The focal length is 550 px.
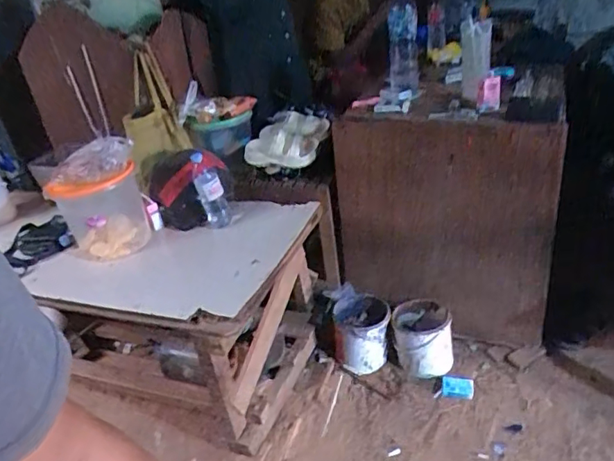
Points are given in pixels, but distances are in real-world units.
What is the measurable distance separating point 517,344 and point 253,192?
97.1cm

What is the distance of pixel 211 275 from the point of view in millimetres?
1461

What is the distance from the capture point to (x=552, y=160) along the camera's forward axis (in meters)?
1.292

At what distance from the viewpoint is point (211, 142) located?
1.796 metres

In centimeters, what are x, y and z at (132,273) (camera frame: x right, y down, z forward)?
(-48.7, 12.1, 150.9)

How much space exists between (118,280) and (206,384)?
408 mm

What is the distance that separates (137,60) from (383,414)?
1291 millimetres

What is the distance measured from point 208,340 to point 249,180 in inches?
27.68

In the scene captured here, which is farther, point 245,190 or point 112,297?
point 245,190

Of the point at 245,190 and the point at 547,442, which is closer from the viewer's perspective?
the point at 547,442

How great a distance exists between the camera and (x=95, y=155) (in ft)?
4.814

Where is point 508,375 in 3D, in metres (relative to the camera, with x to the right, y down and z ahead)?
(0.592, 0.426, 1.626)

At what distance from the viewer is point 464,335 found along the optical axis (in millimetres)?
1780

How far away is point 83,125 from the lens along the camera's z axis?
1.804m

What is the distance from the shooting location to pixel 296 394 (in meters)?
1.707

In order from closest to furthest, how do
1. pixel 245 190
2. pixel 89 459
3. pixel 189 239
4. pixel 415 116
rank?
1. pixel 89 459
2. pixel 415 116
3. pixel 189 239
4. pixel 245 190

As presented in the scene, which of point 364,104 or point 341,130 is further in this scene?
point 341,130

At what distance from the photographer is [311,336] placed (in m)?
1.813

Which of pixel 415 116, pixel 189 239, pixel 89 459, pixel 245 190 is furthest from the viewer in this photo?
pixel 245 190

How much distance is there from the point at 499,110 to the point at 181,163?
0.873 m

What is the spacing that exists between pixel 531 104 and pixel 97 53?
4.220 feet

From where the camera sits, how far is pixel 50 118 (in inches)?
75.10

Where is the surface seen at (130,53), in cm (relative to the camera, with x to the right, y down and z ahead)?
(-53.8, -53.8, 164.7)
